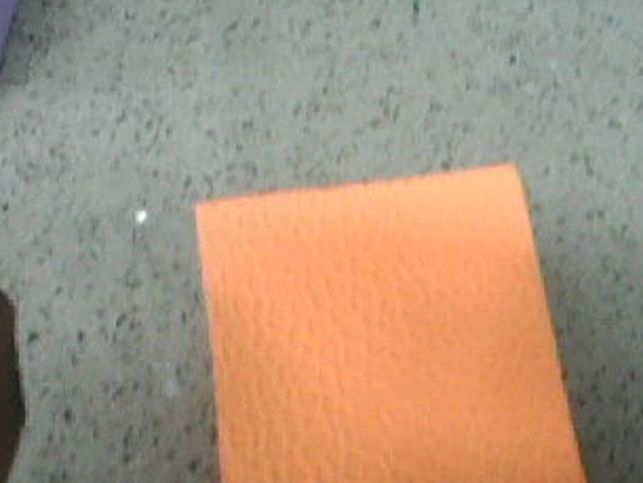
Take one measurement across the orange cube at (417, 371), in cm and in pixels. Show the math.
Actual size ≈ 5.6 cm
Endpoints: (217, 398), (554, 354)
Size in pixels = √((554 - 217)² + (398 - 354)²) = 340 px
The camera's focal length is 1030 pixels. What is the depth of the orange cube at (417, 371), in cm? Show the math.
Distance = focal length · actual size / size in pixels = 1030 · 5.6 / 340 = 17.0 cm
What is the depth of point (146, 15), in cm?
26.9
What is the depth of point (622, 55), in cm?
27.3
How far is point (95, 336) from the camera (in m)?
0.230
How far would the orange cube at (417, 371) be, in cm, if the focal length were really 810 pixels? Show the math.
Distance = focal length · actual size / size in pixels = 810 · 5.6 / 340 = 13.3 cm
